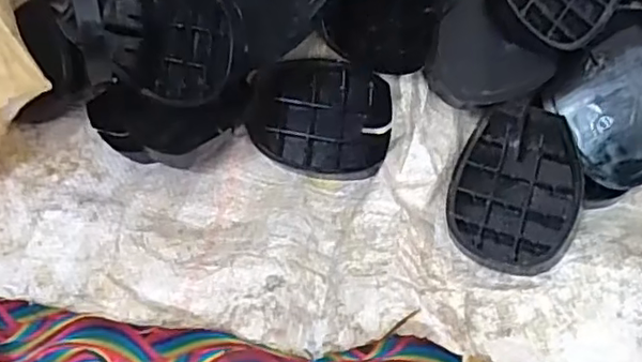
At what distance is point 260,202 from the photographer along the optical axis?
0.48 metres

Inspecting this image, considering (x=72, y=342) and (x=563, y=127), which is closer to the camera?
(x=72, y=342)

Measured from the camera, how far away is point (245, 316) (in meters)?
0.40

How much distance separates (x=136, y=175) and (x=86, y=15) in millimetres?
130

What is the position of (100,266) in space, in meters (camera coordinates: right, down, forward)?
(-0.150, 0.058, 0.433)

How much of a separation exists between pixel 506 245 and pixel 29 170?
358mm

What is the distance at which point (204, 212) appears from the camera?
471 millimetres

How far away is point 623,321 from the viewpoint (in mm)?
407

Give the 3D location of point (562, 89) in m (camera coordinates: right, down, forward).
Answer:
(0.177, -0.067, 0.470)

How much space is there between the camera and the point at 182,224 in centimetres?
46.4

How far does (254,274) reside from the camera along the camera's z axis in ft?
1.39

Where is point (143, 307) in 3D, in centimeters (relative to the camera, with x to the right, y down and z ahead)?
(-11.3, 8.1, 40.9)

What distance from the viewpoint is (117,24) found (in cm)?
48.5

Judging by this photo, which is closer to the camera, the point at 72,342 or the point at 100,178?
the point at 72,342

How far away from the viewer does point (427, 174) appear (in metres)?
0.47

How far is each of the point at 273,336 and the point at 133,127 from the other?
0.659ft

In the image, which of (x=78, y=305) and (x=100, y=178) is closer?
(x=78, y=305)

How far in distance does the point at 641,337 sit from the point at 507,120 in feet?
0.58

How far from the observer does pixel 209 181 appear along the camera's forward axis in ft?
1.60

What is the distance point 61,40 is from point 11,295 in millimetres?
213

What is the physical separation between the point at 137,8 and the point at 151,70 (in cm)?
4.9
